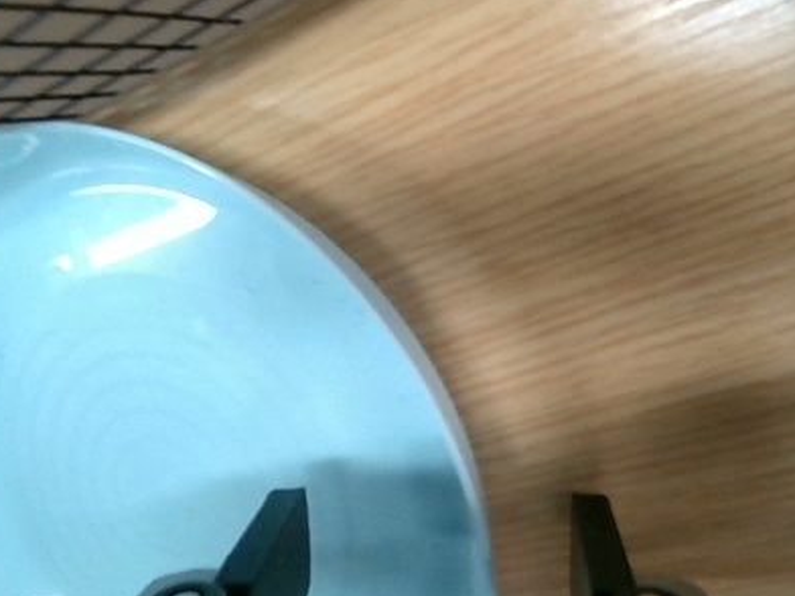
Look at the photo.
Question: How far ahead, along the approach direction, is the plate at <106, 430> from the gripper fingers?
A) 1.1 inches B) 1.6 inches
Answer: A)

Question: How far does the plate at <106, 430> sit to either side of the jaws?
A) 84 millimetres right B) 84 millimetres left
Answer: B)

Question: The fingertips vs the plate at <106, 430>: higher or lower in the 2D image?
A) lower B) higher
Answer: A)

